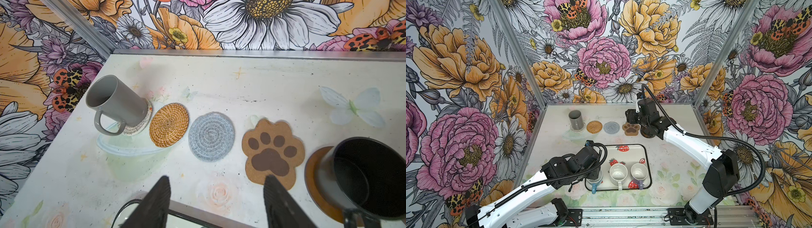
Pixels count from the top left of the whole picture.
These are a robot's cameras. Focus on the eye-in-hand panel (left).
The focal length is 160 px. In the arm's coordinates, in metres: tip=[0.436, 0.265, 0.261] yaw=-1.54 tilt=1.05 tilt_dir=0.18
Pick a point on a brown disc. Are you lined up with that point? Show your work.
Brown disc: pixel (314, 172)
Where the gripper would land if it went straight down: (250, 196)
Offset right in the picture ≈ 0.113 m
Offset up in the picture ≈ 0.031 m
Picture right, in the arm's axes = (cos(yaw), sin(yaw)) = (cos(-1.54), sin(-1.54)) = (0.031, -1.000)
Picture up, in the arm's axes = (-sin(yaw), cos(yaw)) = (1.000, 0.031)
Move = offset right × picture right + offset up × picture up = 0.113 × (0.031, -1.000) + 0.031 × (1.000, 0.031) = (0.035, -0.112) m
New position = tip + move = (0.436, 0.265) + (0.035, -0.112) = (0.471, 0.153) m
Length of the move = √(0.035² + (-0.112)²) = 0.117 m
Lined up (within 0.02 m)? 0.117 ≥ 0.02, so no
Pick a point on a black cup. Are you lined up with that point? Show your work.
Black cup: pixel (372, 176)
Where the gripper would land if it went straight down: (250, 196)
Offset right in the picture ≈ 0.188 m
Offset up in the picture ≈ 0.020 m
Picture right, in the arm's axes = (cos(yaw), sin(yaw)) = (cos(-1.54), sin(-1.54)) = (0.031, -1.000)
Picture up, in the arm's axes = (-sin(yaw), cos(yaw)) = (1.000, 0.031)
Move = offset right × picture right + offset up × picture up = 0.188 × (0.031, -1.000) + 0.020 × (1.000, 0.031) = (0.026, -0.187) m
New position = tip + move = (0.436, 0.265) + (0.026, -0.187) = (0.462, 0.078) m
Length of the move = √(0.026² + (-0.187)²) = 0.189 m
Lined up (within 0.02 m)? 0.189 ≥ 0.02, so no
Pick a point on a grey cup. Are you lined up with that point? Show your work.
Grey cup: pixel (117, 101)
Where the gripper would land if it went straight down: (250, 196)
Offset right in the picture ≈ -0.261 m
Offset up in the picture ≈ 0.169 m
Picture right, in the arm's axes = (cos(yaw), sin(yaw)) = (cos(-1.54), sin(-1.54)) = (0.031, -1.000)
Picture up, in the arm's axes = (-sin(yaw), cos(yaw)) = (1.000, 0.031)
Move = offset right × picture right + offset up × picture up = -0.261 × (0.031, -1.000) + 0.169 × (1.000, 0.031) = (0.161, 0.266) m
New position = tip + move = (0.436, 0.265) + (0.161, 0.266) = (0.597, 0.531) m
Length of the move = √(0.161² + 0.266²) = 0.311 m
Lined up (within 0.02 m)? 0.311 ≥ 0.02, so no
